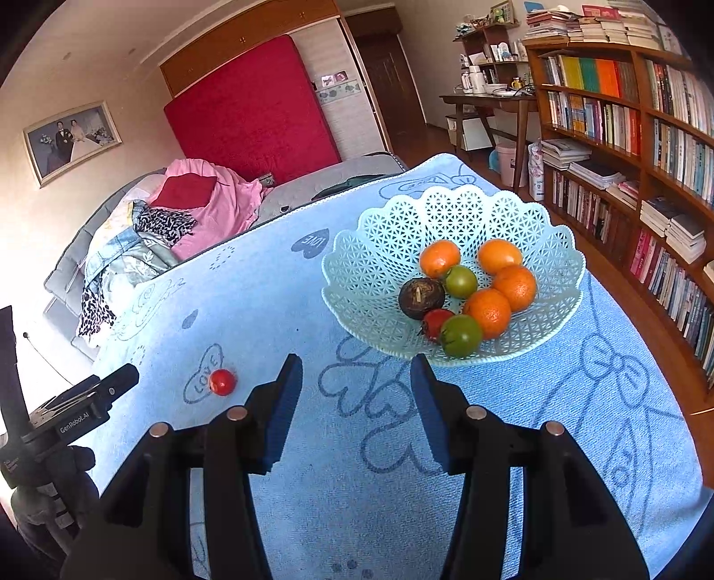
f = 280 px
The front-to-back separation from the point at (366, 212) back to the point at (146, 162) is 1.73 metres.
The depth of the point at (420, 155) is 2.97 metres.
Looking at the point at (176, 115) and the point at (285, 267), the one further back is the point at (176, 115).
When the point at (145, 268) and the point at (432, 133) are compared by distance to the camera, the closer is the point at (145, 268).
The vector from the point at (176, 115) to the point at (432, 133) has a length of 3.77 metres.
